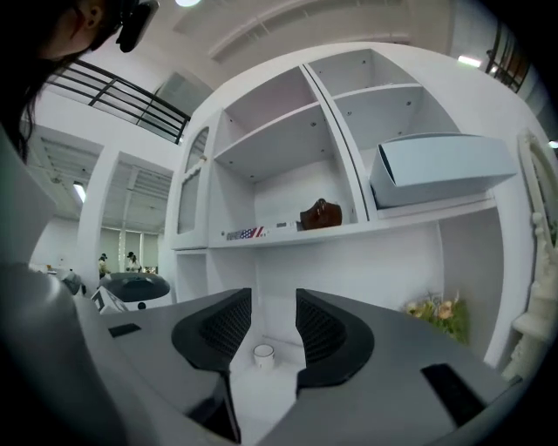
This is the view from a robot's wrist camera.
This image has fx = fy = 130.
1. The spot at pixel 327,277 — depth? Reply in plain English.
Close to 16.8 inches.
2. The spot at pixel 265,220 — depth? Reply in plain English.
Close to 22.9 inches.
3. The spot at pixel 338,260 — depth? Reply in plain English.
Close to 16.4 inches.
4. The spot at pixel 325,268 — depth? Reply in plain English.
Close to 17.1 inches.
5. The spot at pixel 284,329 — depth? Reply in plain English.
Close to 18.3 inches.
